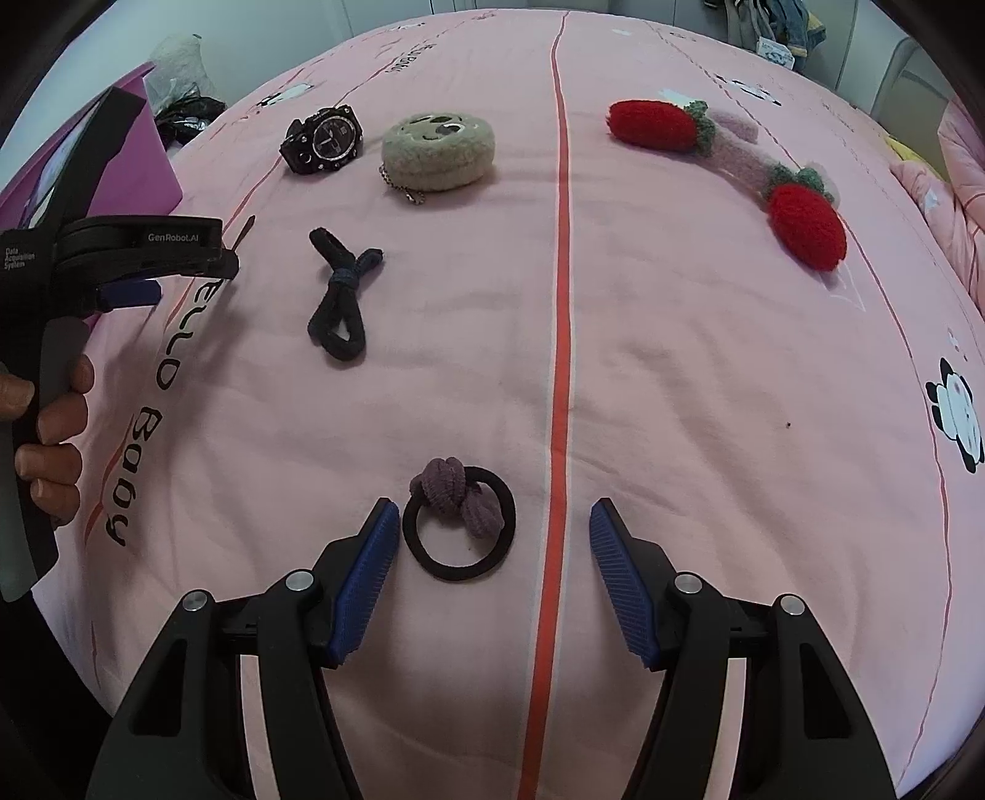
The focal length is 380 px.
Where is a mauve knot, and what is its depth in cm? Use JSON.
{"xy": [446, 490], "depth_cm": 11.4}
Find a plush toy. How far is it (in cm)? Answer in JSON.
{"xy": [723, 151], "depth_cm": 17.8}
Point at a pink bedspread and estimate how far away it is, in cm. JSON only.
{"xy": [586, 323], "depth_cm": 14.8}
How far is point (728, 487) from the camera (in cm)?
11.6
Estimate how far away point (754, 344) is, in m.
0.137
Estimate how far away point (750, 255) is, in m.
0.159
